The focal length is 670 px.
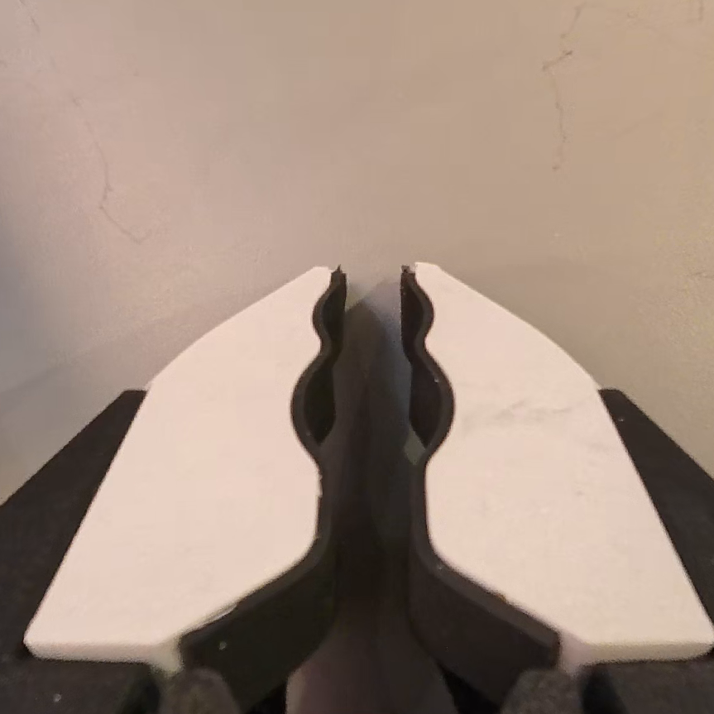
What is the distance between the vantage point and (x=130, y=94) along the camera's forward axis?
0.158 metres

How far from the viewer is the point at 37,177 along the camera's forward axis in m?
0.157

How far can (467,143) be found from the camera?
0.488ft

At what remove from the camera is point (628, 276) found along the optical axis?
0.464 feet

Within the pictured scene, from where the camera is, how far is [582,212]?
144 mm

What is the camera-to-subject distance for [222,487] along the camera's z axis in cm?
8.0
